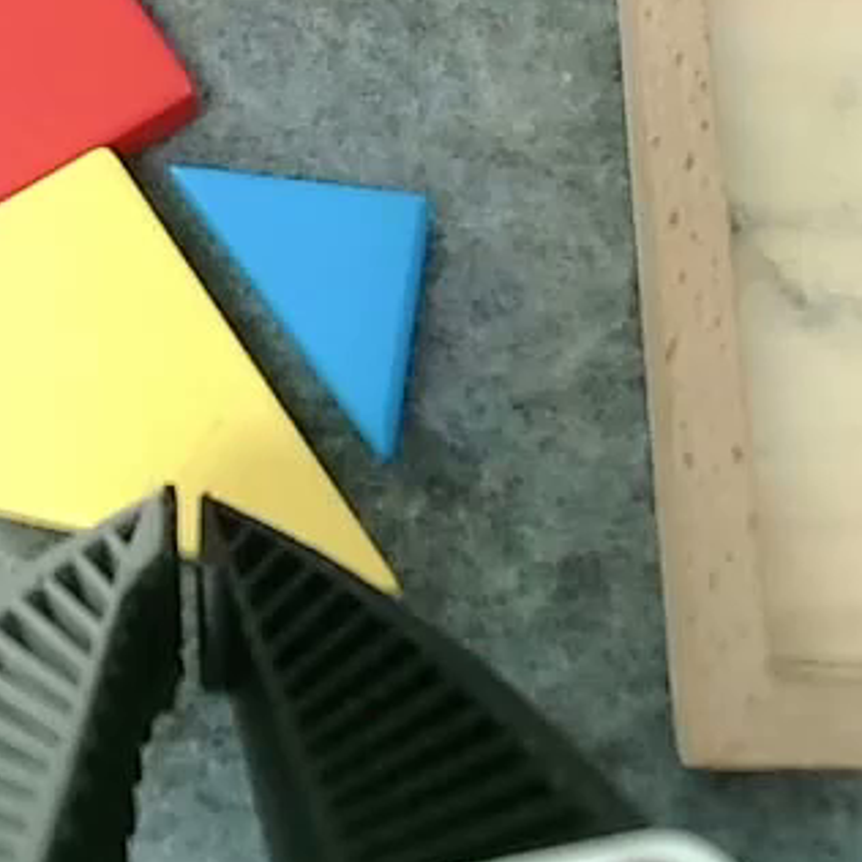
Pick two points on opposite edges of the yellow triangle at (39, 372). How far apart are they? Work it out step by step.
Actual size ≈ 4.4 cm
Opposite edges: (11, 517), (83, 156)
Size in the image = √((83 − 11)² + (517 − 156)²) = 368 px
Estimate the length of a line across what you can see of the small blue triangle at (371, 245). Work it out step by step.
Actual size ≈ 2.2 cm
Opposite edges: (277, 316), (426, 205)
Size in the image = √((426 − 277)² + (316 − 205)²) = 186 px
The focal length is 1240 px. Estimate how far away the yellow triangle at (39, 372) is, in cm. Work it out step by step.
Distance from the camera = focal length × actual size ÷ size in the image = 1240 × 4.4 ÷ 368 = 14.8 cm
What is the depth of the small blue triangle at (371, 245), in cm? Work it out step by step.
Distance from the camera = focal length × actual size ÷ size in the image = 1240 × 2.2 ÷ 186 = 14.7 cm
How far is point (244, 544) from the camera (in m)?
0.116
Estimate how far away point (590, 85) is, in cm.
15.5
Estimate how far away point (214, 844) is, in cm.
13.3
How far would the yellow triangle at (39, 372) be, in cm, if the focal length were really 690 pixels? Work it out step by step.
Distance from the camera = focal length × actual size ÷ size in the image = 690 × 4.4 ÷ 368 = 8.3 cm
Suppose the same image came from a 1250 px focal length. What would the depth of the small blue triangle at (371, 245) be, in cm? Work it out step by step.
Distance from the camera = focal length × actual size ÷ size in the image = 1250 × 2.2 ÷ 186 = 14.8 cm
